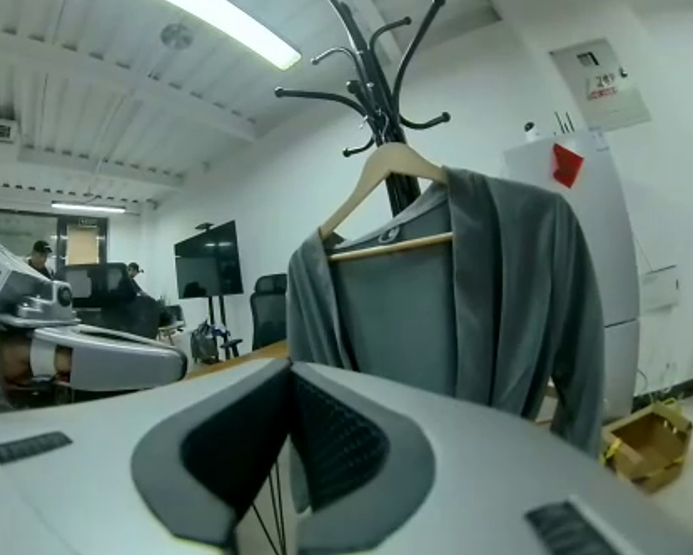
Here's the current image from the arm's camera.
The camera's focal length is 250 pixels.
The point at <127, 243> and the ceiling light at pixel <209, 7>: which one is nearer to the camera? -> the ceiling light at pixel <209, 7>
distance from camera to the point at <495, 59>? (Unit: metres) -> approx. 1.32 metres
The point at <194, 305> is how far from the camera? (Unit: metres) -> approx. 3.02 metres
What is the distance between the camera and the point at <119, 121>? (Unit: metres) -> approx. 1.53 metres
